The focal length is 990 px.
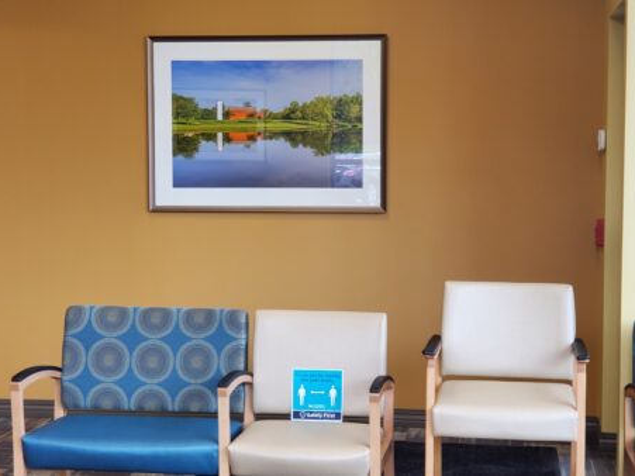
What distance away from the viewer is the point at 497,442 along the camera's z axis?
523 centimetres

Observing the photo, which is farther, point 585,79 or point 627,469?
point 585,79

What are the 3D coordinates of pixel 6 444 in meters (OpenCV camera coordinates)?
(-1.64, 1.09, 5.29)

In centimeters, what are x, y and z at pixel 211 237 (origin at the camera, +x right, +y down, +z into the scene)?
(-60, 0, 566)

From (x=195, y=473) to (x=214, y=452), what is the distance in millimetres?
128

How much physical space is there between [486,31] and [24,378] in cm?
301

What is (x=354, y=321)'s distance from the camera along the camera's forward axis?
161 inches

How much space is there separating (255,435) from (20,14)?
3176 millimetres

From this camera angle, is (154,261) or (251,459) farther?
(154,261)

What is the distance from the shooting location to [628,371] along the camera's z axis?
4.26m

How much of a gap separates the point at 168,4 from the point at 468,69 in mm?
1721

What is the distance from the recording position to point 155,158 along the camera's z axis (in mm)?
5656

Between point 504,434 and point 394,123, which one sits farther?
point 394,123

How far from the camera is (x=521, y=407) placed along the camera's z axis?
3.91 meters

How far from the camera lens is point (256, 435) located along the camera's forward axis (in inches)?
151

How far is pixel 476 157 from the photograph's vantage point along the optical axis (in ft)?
17.8

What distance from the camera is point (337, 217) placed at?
5.55 metres

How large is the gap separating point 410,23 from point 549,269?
1.55 m

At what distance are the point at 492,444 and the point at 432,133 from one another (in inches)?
67.1

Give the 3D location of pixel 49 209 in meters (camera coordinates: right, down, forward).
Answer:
(-1.55, -0.17, 5.80)

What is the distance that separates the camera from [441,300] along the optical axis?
216 inches
